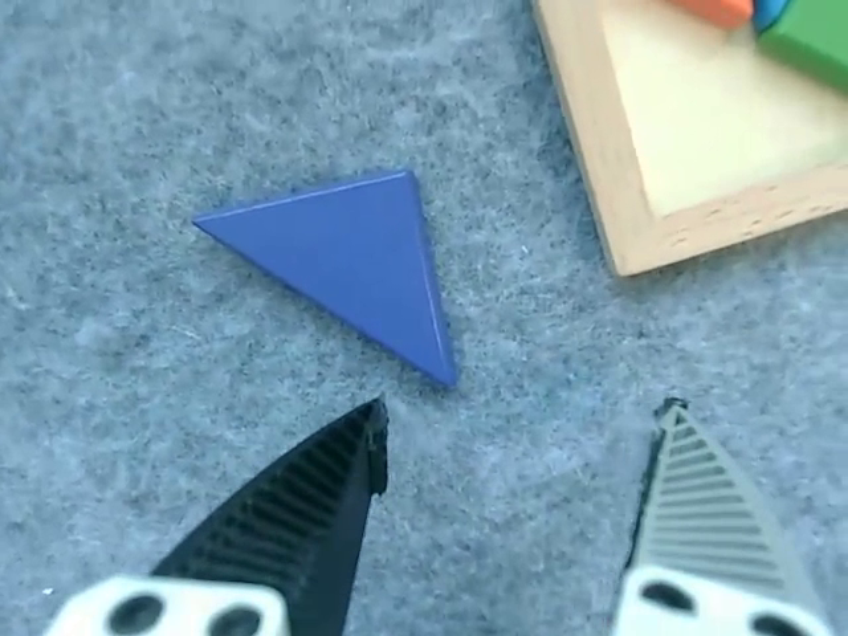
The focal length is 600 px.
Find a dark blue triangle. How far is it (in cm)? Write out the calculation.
Location: (351, 265)
Edges: (322, 305), (408, 171)
Apparent size = sqrt((408 - 322)^2 + (305 - 171)^2) = 159 px
True size ≈ 3.2 cm
Depth = focal length * true size / apparent size = 600 * 3.2 / 159 = 12.1 cm
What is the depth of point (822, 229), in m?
0.12
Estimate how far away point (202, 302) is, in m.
0.13
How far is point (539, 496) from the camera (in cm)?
13.4
